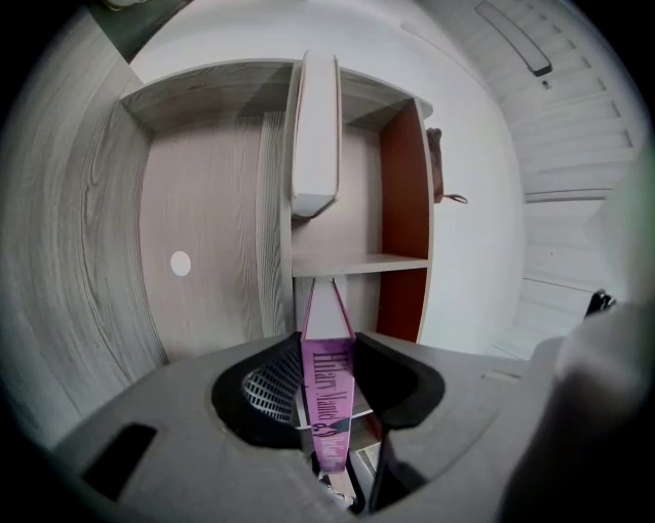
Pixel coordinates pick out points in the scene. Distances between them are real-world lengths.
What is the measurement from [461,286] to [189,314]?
25.13 inches

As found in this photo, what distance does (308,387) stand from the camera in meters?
0.095

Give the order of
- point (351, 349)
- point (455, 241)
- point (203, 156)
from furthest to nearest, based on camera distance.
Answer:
point (455, 241)
point (203, 156)
point (351, 349)

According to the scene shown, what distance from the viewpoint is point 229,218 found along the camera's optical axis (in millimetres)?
191

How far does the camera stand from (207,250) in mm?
189

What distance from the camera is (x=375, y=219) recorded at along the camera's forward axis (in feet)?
0.759

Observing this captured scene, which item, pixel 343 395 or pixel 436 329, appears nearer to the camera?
pixel 343 395

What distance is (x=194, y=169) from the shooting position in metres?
0.165

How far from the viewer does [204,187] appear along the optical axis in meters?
0.174

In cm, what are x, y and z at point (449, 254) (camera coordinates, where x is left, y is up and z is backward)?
(-30.3, 1.6, -32.8)

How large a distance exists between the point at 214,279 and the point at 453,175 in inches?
21.41

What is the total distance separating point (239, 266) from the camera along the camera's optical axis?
0.204 metres

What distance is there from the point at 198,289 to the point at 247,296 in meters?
0.079

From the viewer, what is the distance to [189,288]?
188 mm

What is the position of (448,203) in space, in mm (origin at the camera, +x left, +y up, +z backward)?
(-286, 137, -299)

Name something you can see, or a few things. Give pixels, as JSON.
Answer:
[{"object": "book", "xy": [329, 331]}]

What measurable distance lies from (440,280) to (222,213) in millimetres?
469

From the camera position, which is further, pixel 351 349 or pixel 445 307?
pixel 445 307
